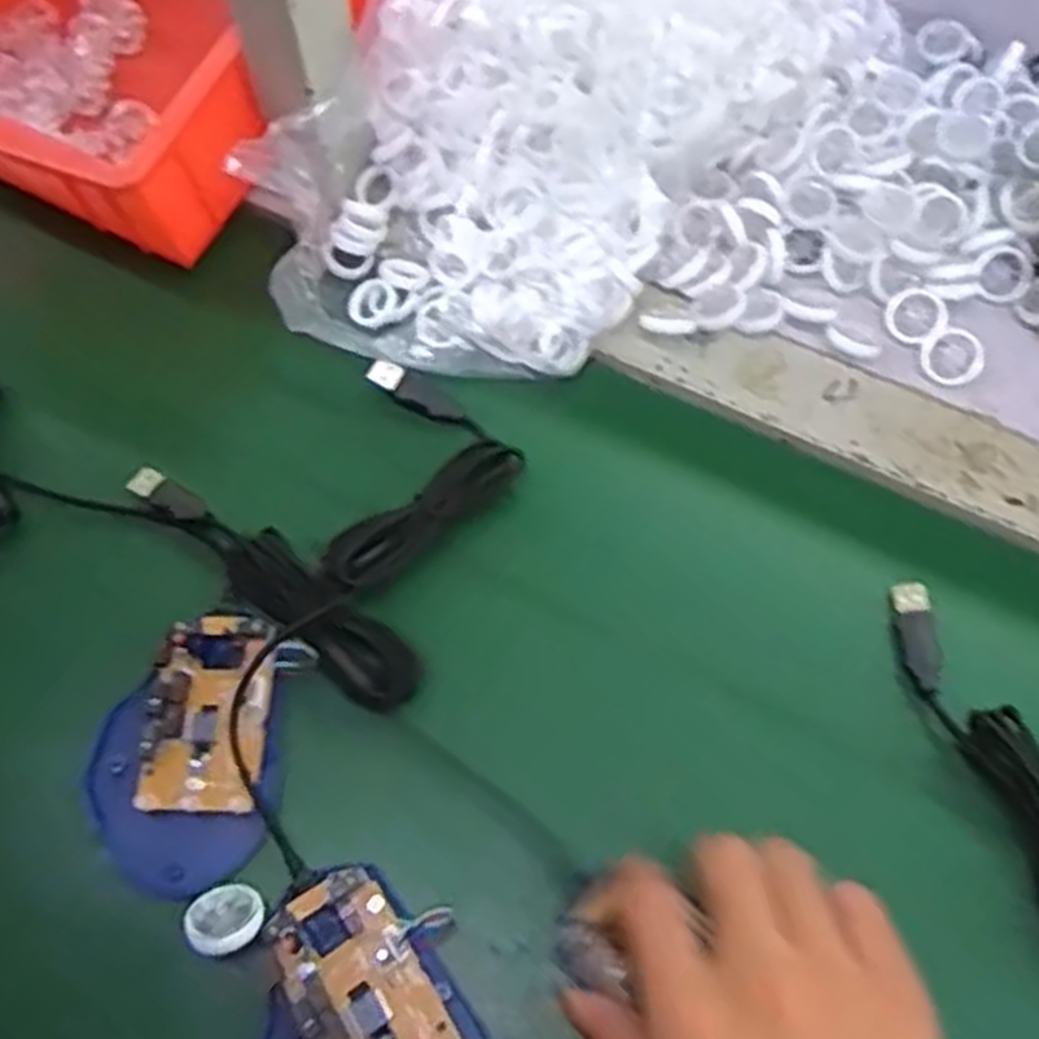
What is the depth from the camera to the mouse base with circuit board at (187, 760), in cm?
40.3
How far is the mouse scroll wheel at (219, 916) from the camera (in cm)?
37.0
